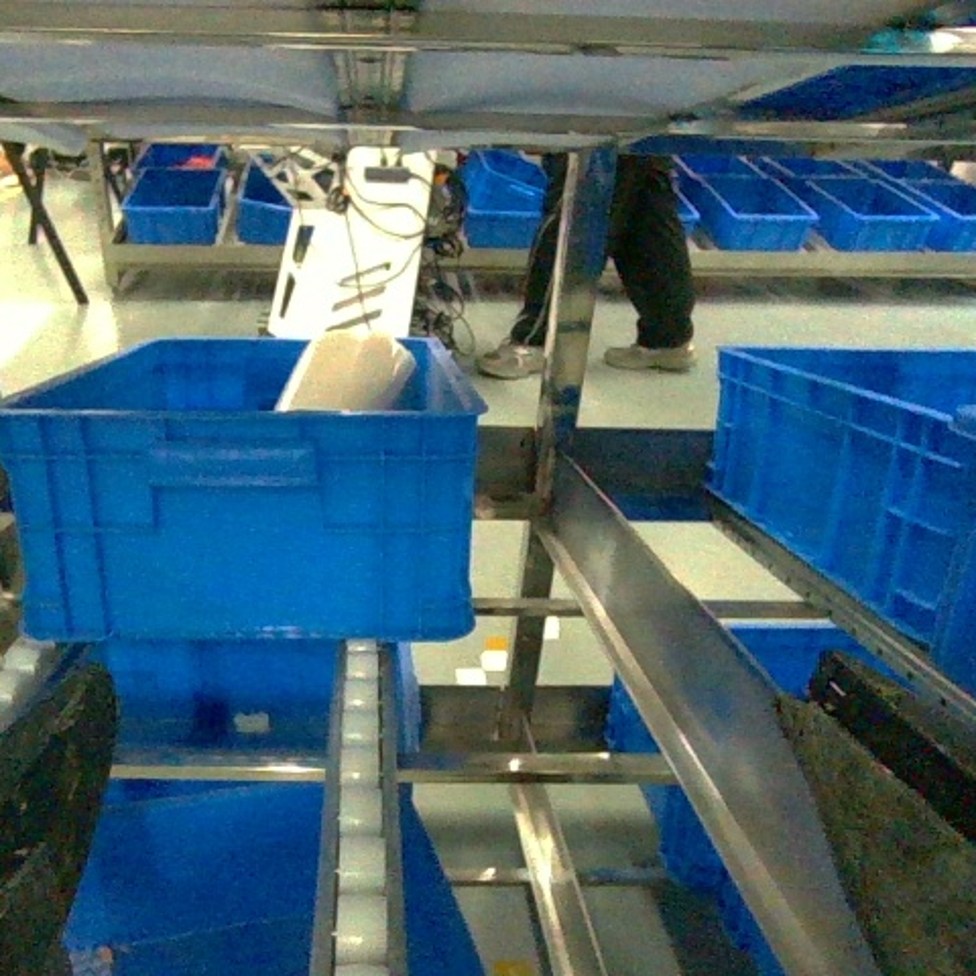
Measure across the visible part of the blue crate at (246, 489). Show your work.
Actual size ≈ 29.8 cm
Opposite edges: (11, 489), (472, 489)
Size in the image = 472 - 11 = 461 px
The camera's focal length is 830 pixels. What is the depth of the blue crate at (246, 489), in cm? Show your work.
Depth = focal length · actual size / size in the image = 830 · 29.8 / 461 = 53.7 cm
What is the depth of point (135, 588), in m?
0.55
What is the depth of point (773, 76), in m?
0.43
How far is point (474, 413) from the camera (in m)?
0.52
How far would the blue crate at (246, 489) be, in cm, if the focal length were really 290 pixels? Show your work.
Depth = focal length · actual size / size in the image = 290 · 29.8 / 461 = 18.7 cm
